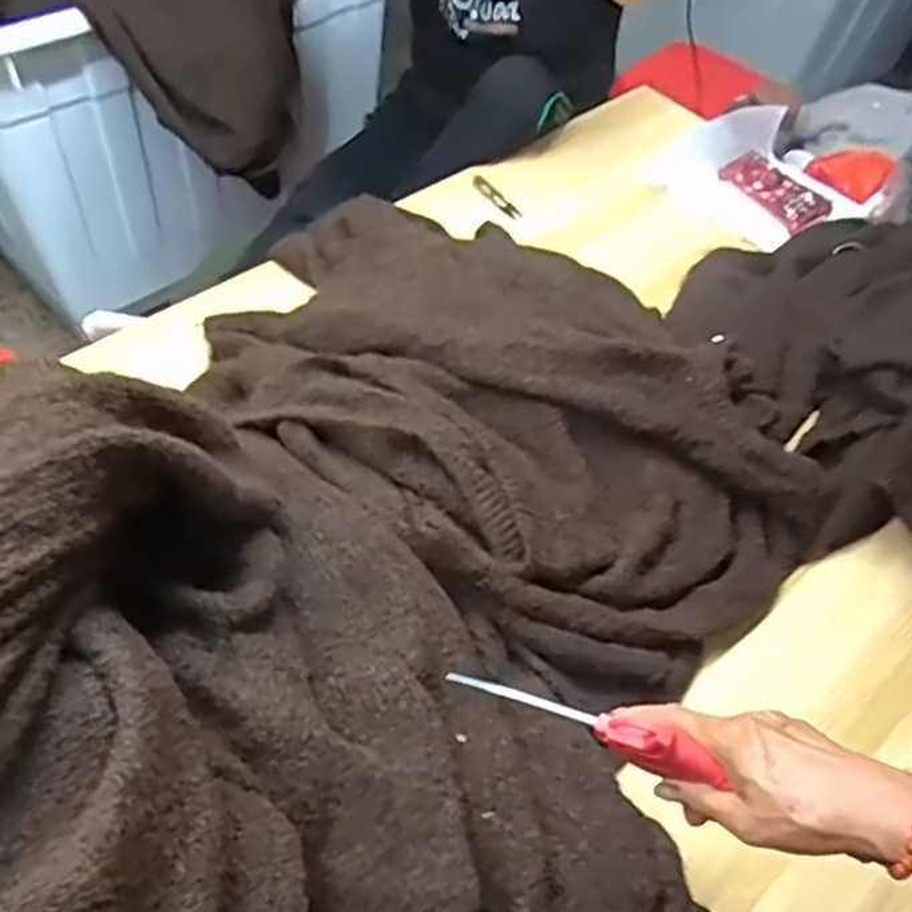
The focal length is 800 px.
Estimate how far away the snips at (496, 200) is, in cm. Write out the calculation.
Opposite edges: (472, 177), (520, 219)
Physical span ~ 9.1 cm
Apparent span = sqrt((520 - 472)**2 + (219 - 177)**2) = 64 px
Distance = focal length * physical span / apparent span = 800 * 9.1 / 64 = 113.8 cm
